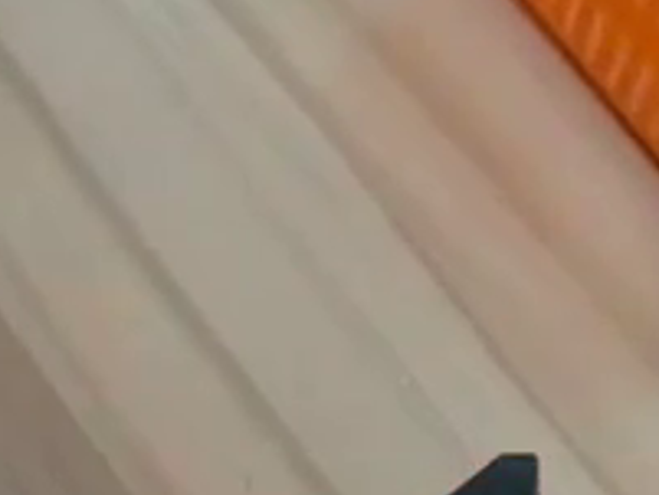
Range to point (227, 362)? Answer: 0.175 metres from the camera.
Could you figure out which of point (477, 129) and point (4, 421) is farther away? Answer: I'd go with point (477, 129).
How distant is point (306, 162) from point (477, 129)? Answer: Just about 0.034 metres.
